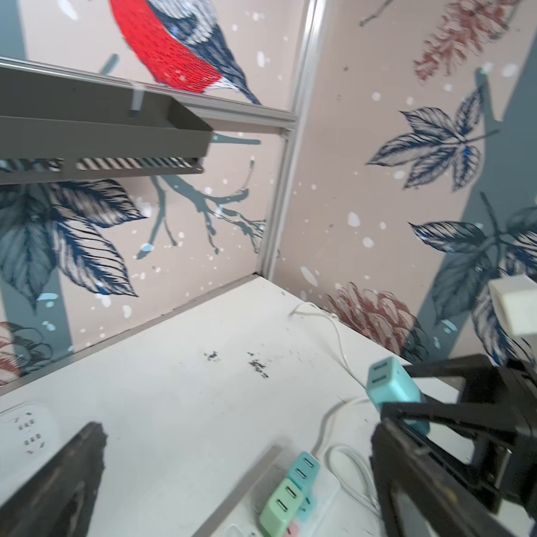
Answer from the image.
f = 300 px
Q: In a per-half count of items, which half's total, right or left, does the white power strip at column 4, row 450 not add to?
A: Right.
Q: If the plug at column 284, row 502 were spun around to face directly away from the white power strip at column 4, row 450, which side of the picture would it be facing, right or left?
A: Right.
